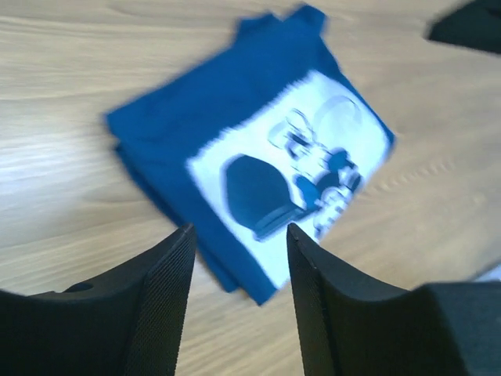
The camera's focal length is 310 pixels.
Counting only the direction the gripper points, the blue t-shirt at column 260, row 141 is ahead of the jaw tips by 12.6 cm.
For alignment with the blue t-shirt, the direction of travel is right.
